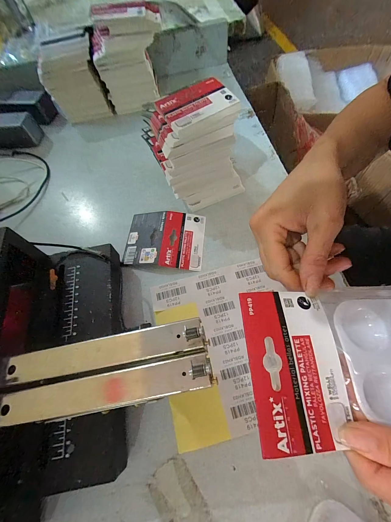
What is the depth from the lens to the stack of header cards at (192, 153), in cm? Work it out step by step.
Edge pixels: (179, 89), (225, 199)
Actual size parallel to the image plane ≈ 18.8 cm
Apparent size = √((225 − 179)² + (199 − 89)²) = 119 px
Focal length ≈ 230 px
Distance from the camera = focal length × actual size ÷ apparent size = 230 × 18.8 ÷ 119 = 36.3 cm
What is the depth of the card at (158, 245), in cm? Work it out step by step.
Edge pixels: (126, 241), (204, 241)
Actual size parallel to the image plane ≈ 12.5 cm
Apparent size = 204 − 126 = 78 px
Distance from the camera = focal length × actual size ÷ apparent size = 230 × 12.5 ÷ 78 = 36.9 cm
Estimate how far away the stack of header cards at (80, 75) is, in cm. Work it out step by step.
Edge pixels: (61, 35), (86, 122)
Actual size parallel to the image plane ≈ 19.9 cm
Apparent size = √((86 − 61)² + (122 − 35)²) = 91 px
Distance from the camera = focal length × actual size ÷ apparent size = 230 × 19.9 ÷ 91 = 50.3 cm
